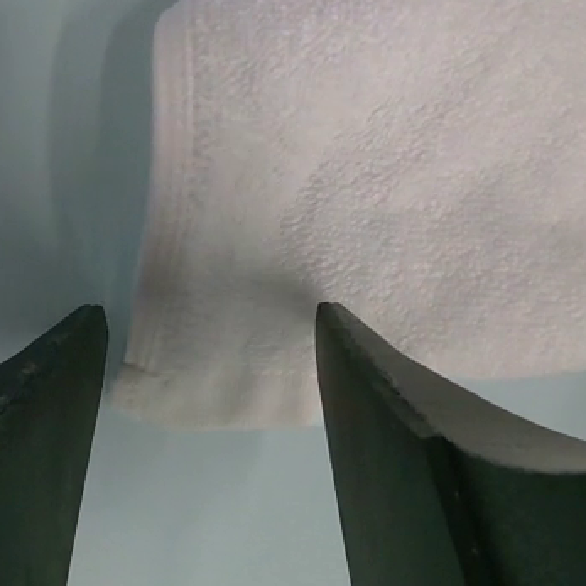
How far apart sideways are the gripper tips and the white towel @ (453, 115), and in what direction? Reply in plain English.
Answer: The arm's lateral step to align the jaws with the white towel @ (453, 115) is 6.1 centimetres to the right.
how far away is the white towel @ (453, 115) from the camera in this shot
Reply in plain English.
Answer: Judging by eye, the white towel @ (453, 115) is 15.5 centimetres from the camera.
